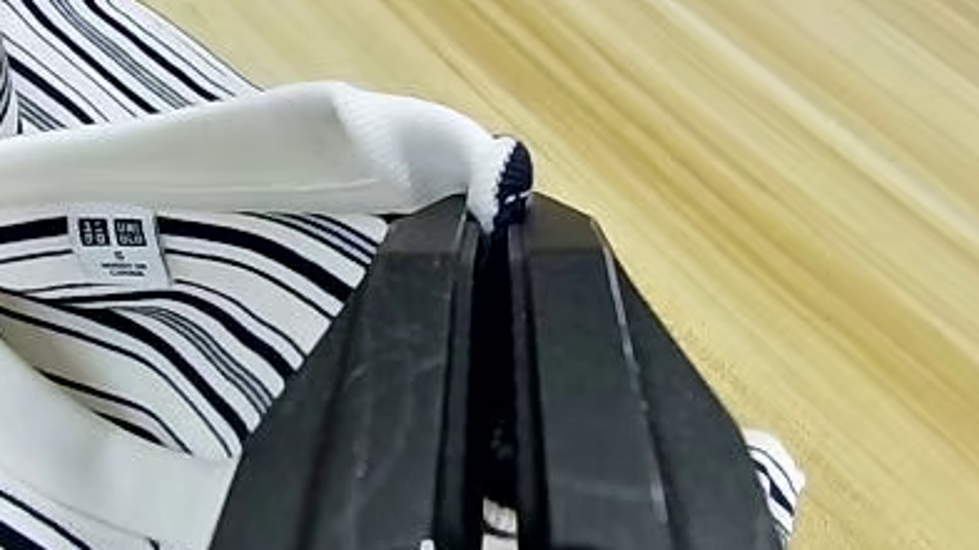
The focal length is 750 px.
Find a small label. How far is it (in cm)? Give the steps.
Location: (115, 240)
Endpoints: (73, 247), (158, 247)
Span in pixels = 158 - 73 = 85 px
Real span ~ 1.8 cm
Depth = focal length * real span / span in pixels = 750 * 1.8 / 85 = 15.9 cm
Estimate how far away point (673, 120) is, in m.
0.318
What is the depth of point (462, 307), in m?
0.072
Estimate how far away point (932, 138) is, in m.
0.376
